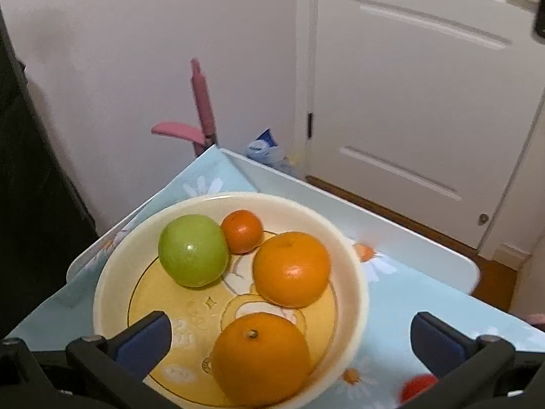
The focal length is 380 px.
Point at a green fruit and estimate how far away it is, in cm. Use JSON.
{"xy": [192, 247], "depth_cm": 26.8}
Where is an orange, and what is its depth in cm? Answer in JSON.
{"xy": [259, 356], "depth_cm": 20.7}
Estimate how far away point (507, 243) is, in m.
1.213
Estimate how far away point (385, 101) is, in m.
1.176
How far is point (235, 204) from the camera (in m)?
0.334
